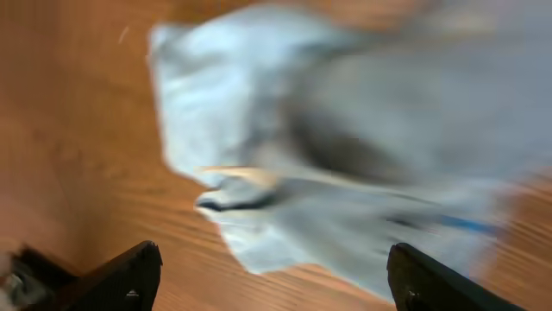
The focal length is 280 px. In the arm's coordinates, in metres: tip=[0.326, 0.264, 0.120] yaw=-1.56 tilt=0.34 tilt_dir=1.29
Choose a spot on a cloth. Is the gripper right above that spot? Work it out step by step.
Cloth: at (365, 133)
Spot straight below the gripper: (329, 149)
Error right in the picture ≈ 0.024 m
Error up in the picture ≈ 0.015 m
Picture right, in the arm's axes = (cos(yaw), sin(yaw)) = (cos(-1.56), sin(-1.56)) = (0.011, -1.000)
Picture up, in the arm's axes = (-sin(yaw), cos(yaw)) = (1.000, 0.011)
Move = error right * picture right + error up * picture up = 0.024 * (0.011, -1.000) + 0.015 * (1.000, 0.011) = (0.015, -0.024) m
New position = tip + move = (0.326, 0.264) + (0.015, -0.024) = (0.341, 0.240) m
Length of the move = sqrt(0.015^2 + (-0.024)^2) = 0.028 m
Lined up (within 0.02 m)? 0.028 >= 0.02, so no
